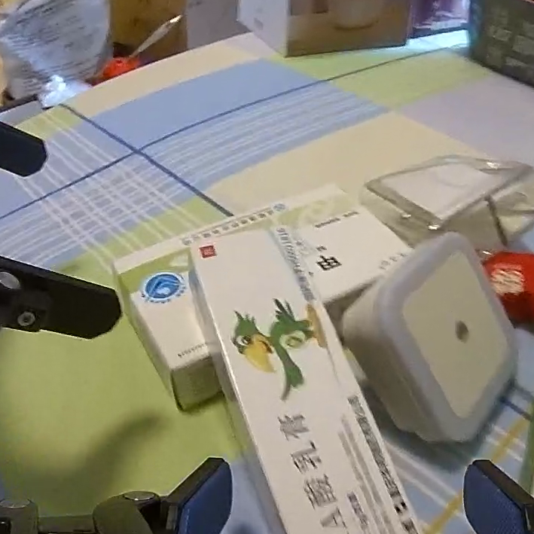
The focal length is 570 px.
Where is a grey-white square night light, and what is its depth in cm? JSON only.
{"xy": [439, 334], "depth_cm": 19.6}
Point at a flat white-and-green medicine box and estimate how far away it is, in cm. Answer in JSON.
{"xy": [168, 304], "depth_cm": 21.5}
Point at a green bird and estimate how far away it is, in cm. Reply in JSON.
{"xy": [303, 410], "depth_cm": 16.9}
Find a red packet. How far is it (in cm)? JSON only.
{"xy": [526, 285], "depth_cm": 24.4}
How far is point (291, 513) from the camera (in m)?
0.153
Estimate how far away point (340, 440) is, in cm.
16.7
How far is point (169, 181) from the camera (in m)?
0.317
